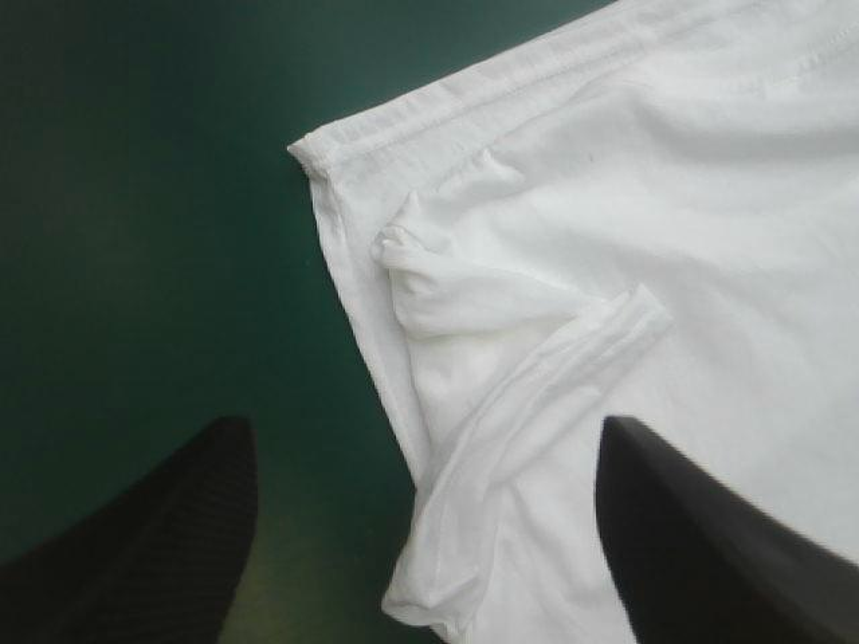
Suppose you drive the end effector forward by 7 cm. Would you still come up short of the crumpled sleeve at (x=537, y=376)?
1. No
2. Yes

2. Yes

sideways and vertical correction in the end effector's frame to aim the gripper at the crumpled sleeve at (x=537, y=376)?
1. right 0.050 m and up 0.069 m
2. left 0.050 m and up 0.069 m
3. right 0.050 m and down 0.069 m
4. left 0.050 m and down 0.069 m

3. right 0.050 m and down 0.069 m

